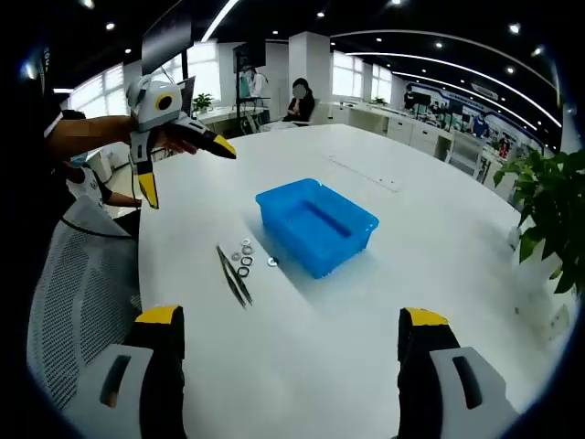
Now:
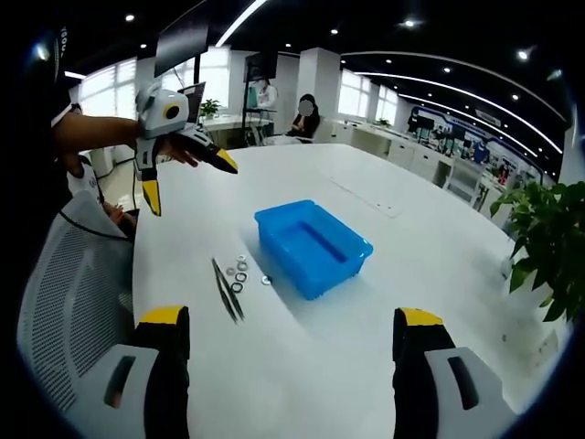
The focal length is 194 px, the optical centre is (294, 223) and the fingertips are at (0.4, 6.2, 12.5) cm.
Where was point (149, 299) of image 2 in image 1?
[155, 294]
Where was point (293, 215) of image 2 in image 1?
[295, 194]
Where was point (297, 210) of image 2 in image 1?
[299, 190]
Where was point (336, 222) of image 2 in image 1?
[340, 198]
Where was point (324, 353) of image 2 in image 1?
[336, 333]
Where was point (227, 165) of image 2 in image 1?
[225, 151]
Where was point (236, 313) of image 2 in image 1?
[244, 297]
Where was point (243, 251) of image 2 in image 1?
[247, 234]
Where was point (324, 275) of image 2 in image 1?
[330, 252]
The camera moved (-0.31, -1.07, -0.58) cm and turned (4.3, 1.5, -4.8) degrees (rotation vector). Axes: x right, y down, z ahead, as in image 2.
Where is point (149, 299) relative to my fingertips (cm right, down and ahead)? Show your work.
In image 1: (155, 294)
Lens distortion: too large to triangulate
Depth by eye ≈ 20.7 cm
Right of the camera ≈ -21.1 cm
Down from the camera ≈ 11.0 cm
From the fingertips = (right, down, depth) - fingertips = (-21.1, 11.0, 20.7) - (0.4, 6.2, 12.5) = (-21.5, 4.8, 8.2) cm
Between the fingers? no
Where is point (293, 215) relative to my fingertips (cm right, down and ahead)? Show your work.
In image 1: (295, 194)
Lens distortion: small
With the camera's turn undone = (295, 194) rotated by (-4.3, -1.5, 4.8) degrees = (292, 209)
Shift in y = 209 - 215 = -6 px, too small to triangulate
Depth by eye ≈ 37.2 cm
Right of the camera = (x - centre x) × depth / focal length = (293 - 294) × 37.2 / 194 = -0.2 cm
Down from the camera = (y - centre y) × depth / focal length = (215 - 223) × 37.2 / 194 = -1.5 cm
From the fingertips = (right, down, depth) - fingertips = (-0.2, -1.5, 37.2) - (0.4, 6.2, 12.5) = (-0.6, -7.7, 24.7) cm
Between the fingers? no
